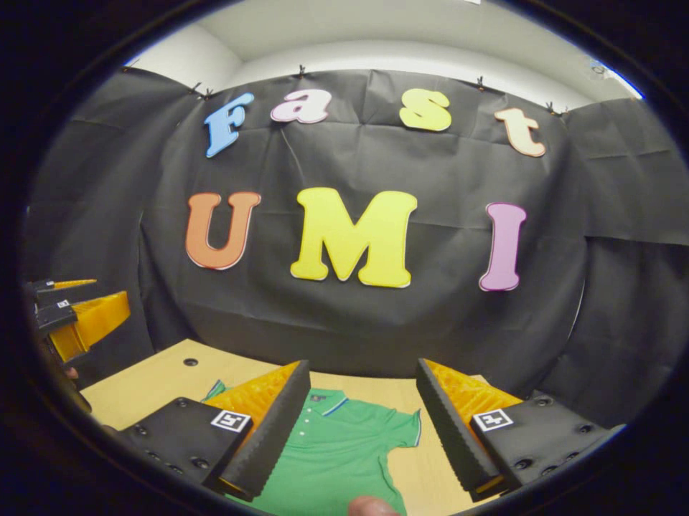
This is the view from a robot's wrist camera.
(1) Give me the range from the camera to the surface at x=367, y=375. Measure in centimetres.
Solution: about 66.2 centimetres
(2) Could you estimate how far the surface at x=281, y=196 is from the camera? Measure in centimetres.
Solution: about 67.4 centimetres
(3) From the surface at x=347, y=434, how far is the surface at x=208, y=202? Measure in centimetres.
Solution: about 87.9 centimetres
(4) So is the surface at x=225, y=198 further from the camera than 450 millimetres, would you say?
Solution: yes
